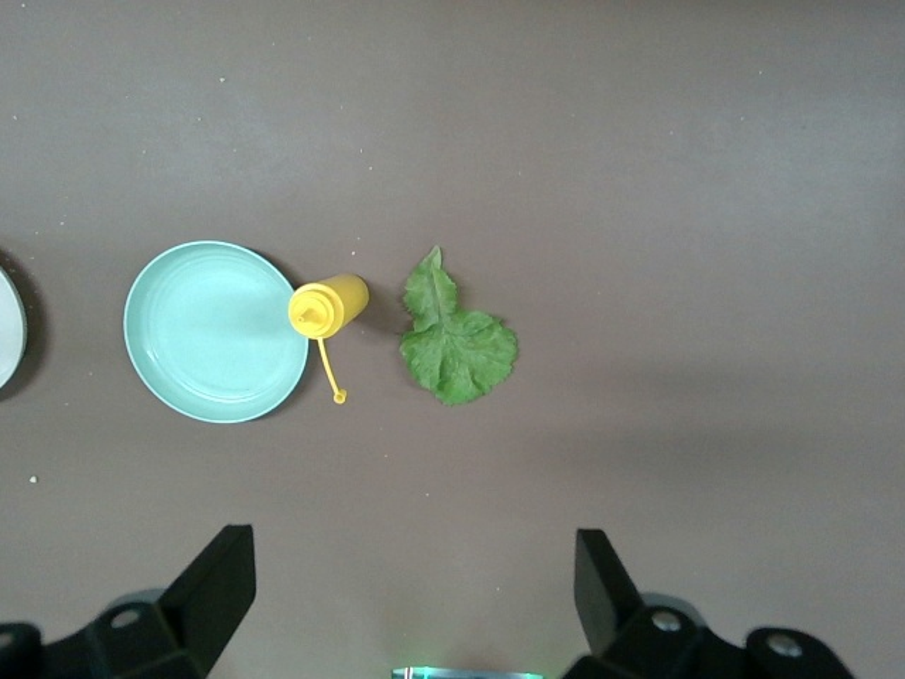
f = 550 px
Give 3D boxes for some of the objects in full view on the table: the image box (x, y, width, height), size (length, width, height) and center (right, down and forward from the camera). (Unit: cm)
- yellow squeeze bottle: [288, 274, 81, 131]; [9.6, 4.4, 15.7]; [-10.8, -1.3, 52.5] cm
- green leaf: [400, 248, 118, 157]; [15.4, 10.8, 1.9]; [-0.6, -0.4, 59.6] cm

